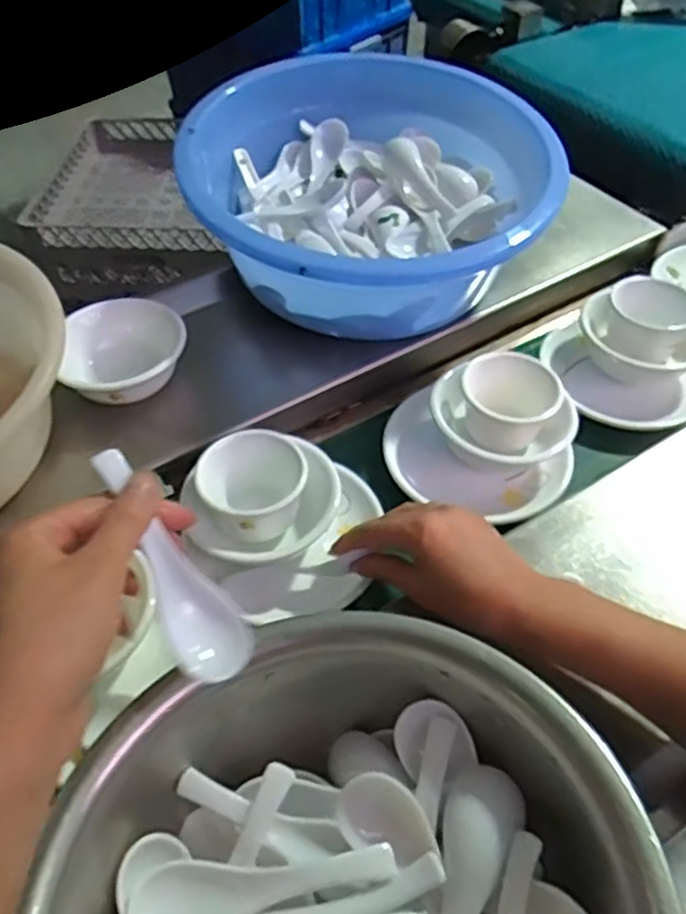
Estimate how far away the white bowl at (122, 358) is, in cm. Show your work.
Edge pixels: (64, 348), (184, 348)
Actual size ≈ 10.1 cm
Apparent size = 184 − 64 = 120 px
Focal length ≈ 700 px
Distance = focal length × actual size ÷ apparent size = 700 × 10.1 ÷ 120 = 58.9 cm
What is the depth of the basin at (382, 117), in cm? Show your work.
Edge pixels: (178, 185), (570, 185)
Actual size ≈ 36.1 cm
Apparent size = 570 − 178 = 392 px
Distance = focal length × actual size ÷ apparent size = 700 × 36.1 ÷ 392 = 64.5 cm
